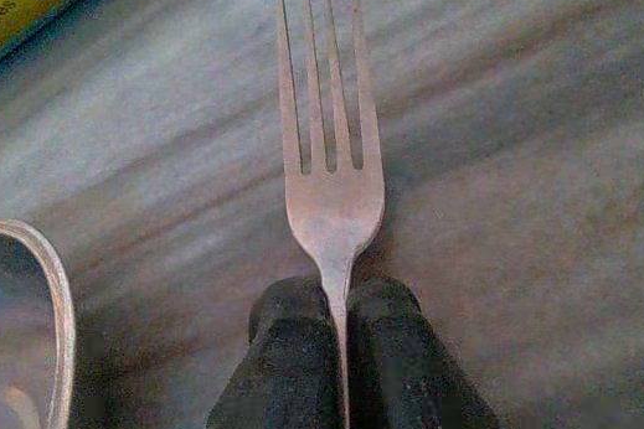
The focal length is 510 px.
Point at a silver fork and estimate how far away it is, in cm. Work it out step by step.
Position in the image: (334, 208)
Endpoints: (289, 221), (381, 216)
Apparent size = sqrt((381 - 289)**2 + (221 - 216)**2) = 92 px
True size ~ 2.3 cm
Depth = focal length * true size / apparent size = 510 * 2.3 / 92 = 12.8 cm
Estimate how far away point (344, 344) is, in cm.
9.9
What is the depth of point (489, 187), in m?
0.103
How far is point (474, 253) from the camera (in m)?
0.097
